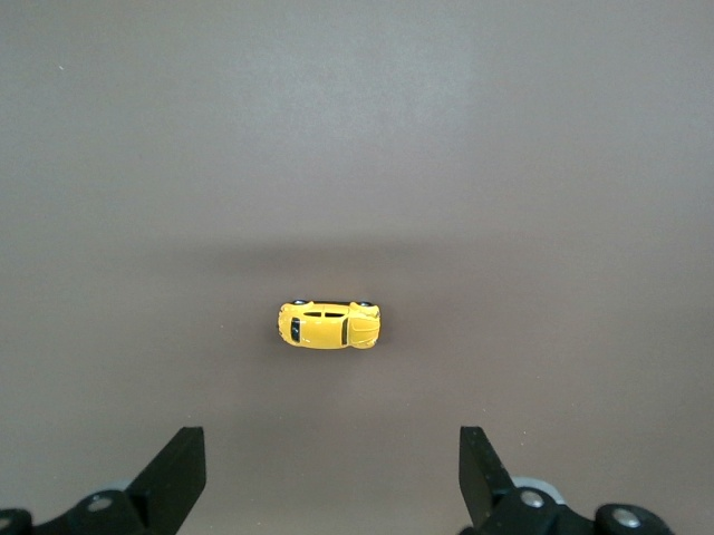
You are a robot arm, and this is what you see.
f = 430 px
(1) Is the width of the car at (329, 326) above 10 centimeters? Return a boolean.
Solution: false
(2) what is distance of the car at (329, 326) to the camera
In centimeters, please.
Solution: 41.6
